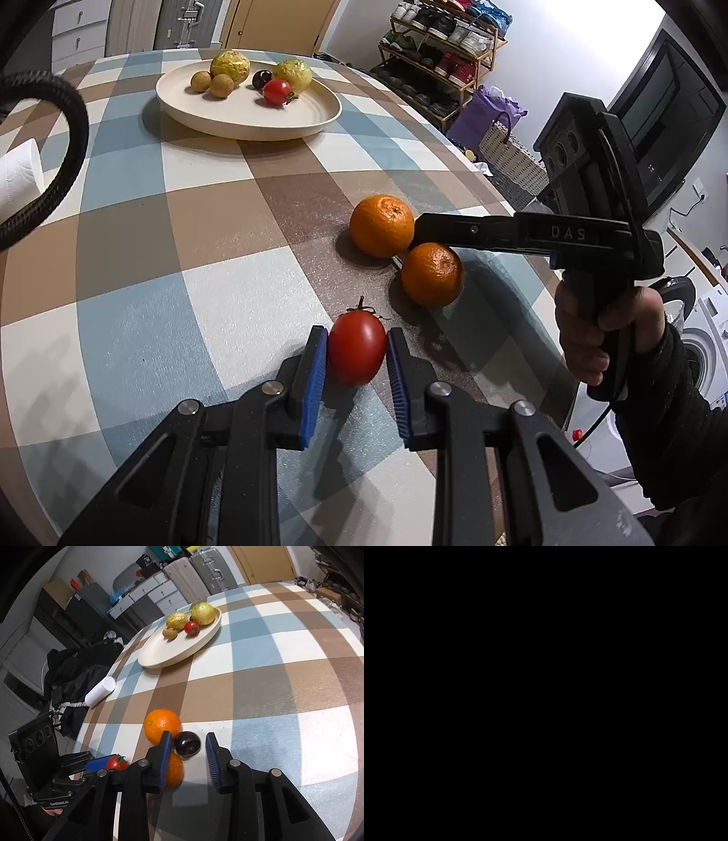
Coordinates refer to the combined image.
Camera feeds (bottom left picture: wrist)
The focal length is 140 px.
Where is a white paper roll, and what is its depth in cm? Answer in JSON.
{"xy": [100, 691], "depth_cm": 33.0}
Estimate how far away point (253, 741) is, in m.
0.115
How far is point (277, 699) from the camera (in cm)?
12.3
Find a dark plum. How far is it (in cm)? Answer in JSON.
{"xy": [188, 743], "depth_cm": 12.6}
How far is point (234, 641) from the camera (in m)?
0.201
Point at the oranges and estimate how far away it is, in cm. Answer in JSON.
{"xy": [162, 725], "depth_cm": 13.8}
